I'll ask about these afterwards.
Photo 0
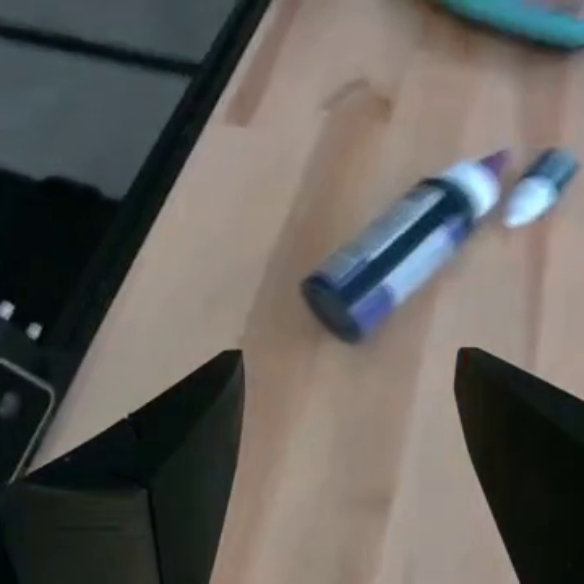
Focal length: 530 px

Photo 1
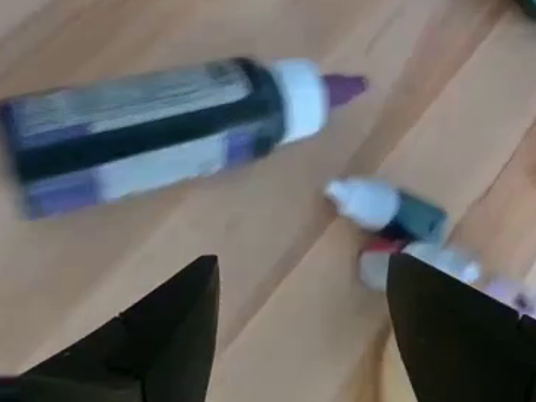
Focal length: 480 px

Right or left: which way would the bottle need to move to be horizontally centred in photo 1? right
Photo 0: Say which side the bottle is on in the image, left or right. right
